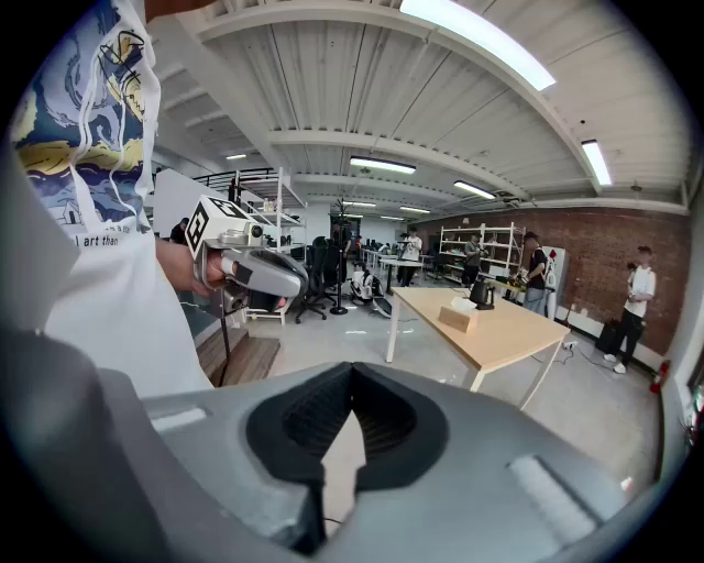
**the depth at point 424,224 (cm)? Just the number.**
589

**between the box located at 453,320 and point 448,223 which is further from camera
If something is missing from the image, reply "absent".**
point 448,223

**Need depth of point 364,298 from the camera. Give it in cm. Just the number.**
279

